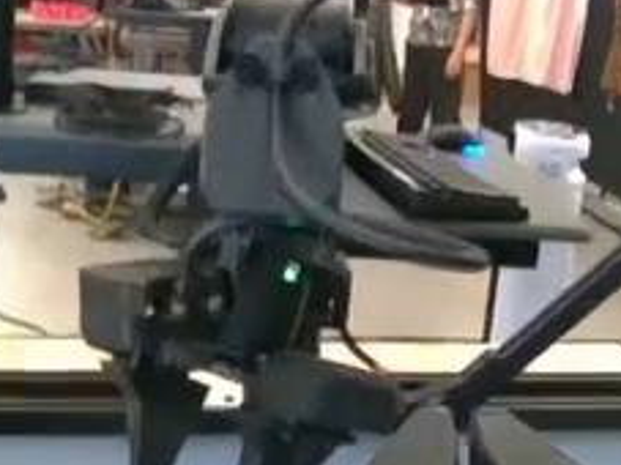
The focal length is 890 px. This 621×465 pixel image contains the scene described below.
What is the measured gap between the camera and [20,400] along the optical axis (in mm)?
668

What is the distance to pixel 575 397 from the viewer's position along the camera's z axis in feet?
2.335

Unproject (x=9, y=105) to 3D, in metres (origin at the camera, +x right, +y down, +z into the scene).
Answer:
(-0.368, -0.155, 1.136)

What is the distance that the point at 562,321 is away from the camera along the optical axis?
0.677 m

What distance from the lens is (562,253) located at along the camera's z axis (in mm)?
1132

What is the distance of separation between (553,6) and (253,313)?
5056 mm

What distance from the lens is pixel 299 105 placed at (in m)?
0.406

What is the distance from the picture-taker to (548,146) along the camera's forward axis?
5.600ft

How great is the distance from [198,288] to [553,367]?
1.563 feet

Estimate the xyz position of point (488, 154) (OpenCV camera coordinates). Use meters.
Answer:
(0.292, -0.126, 1.438)

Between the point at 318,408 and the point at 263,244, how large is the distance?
0.076m

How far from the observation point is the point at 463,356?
79.1cm

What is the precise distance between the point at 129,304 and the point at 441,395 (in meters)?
0.351

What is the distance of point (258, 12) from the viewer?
0.424m

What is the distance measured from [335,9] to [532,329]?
34.5cm

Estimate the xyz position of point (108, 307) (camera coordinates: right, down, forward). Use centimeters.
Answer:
(-9.1, 3.5, 41.1)

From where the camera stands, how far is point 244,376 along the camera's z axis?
16.10 inches
